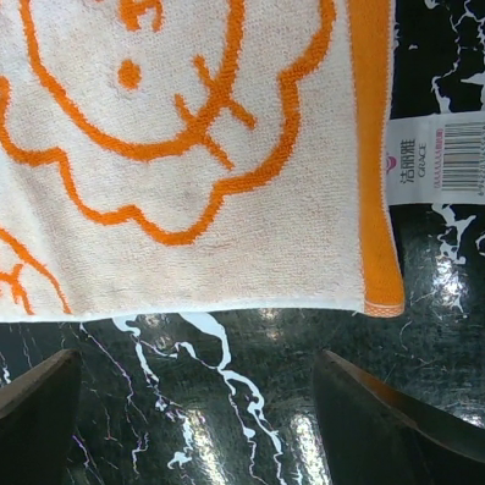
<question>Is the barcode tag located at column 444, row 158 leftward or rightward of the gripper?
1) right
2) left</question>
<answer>1</answer>
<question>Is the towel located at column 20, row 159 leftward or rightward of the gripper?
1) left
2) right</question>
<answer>1</answer>
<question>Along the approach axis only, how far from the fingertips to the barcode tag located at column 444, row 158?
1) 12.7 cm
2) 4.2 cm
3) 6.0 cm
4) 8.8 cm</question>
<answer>3</answer>
